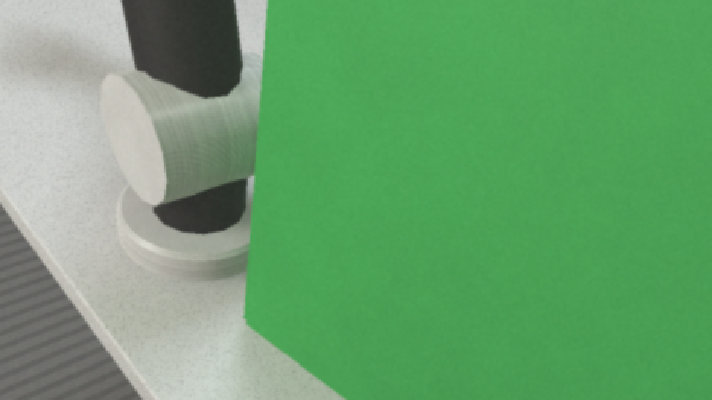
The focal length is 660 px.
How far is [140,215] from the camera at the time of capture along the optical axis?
2.098 feet

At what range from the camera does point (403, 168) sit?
40.2 cm

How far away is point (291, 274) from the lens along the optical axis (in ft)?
1.724

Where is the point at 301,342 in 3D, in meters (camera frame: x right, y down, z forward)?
(-0.044, 0.120, 0.559)

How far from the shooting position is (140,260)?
629mm

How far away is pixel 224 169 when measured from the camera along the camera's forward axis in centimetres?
57.7

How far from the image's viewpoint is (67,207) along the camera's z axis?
2.240 ft

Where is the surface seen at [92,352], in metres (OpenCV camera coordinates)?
(-0.585, 0.347, 1.587)

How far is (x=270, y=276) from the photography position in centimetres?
54.5

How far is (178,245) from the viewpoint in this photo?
617 mm

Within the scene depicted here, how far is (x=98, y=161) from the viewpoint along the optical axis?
74.1 cm
